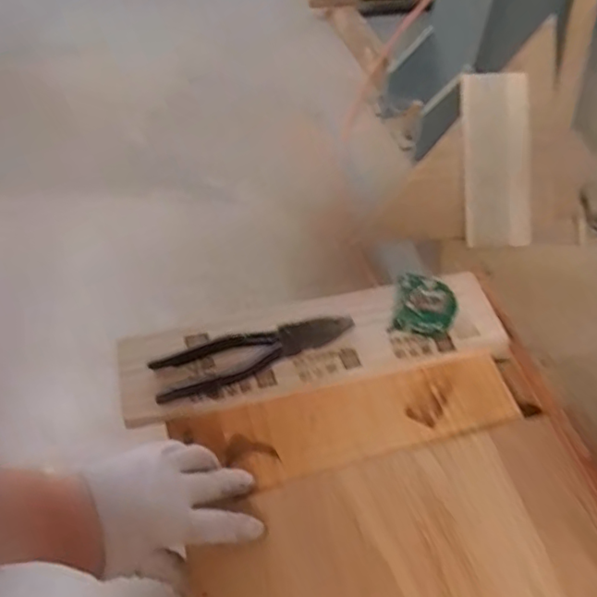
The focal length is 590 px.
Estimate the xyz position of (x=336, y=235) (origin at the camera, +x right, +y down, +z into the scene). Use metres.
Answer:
(0.091, -0.150, 1.395)

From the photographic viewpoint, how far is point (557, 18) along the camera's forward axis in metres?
1.261

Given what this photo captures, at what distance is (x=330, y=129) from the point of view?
1.535 metres

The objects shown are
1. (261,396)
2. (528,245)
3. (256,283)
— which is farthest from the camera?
(256,283)

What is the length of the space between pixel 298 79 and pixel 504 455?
1547 millimetres

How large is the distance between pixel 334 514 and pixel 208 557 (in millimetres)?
103

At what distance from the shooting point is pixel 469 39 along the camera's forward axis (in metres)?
1.226

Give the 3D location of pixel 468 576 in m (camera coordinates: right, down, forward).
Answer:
(0.129, 0.212, 0.450)

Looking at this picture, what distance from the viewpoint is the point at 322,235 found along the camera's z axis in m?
1.414

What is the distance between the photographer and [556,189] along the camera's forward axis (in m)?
1.311

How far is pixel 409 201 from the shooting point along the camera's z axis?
4.229 feet

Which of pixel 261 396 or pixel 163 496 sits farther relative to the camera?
pixel 261 396

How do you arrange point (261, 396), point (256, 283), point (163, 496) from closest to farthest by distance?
point (163, 496) < point (261, 396) < point (256, 283)

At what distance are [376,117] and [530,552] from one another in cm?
123.9

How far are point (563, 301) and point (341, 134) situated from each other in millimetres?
691

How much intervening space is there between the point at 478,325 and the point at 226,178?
1.095 metres

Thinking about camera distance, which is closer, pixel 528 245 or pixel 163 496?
pixel 163 496

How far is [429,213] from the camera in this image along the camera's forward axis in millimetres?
1295

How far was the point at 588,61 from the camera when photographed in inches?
53.84

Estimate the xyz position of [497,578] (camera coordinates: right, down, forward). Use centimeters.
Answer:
(15.1, 21.3, 44.9)

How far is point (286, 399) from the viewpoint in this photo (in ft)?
1.759

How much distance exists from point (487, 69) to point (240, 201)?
657 millimetres

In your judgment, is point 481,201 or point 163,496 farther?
point 481,201
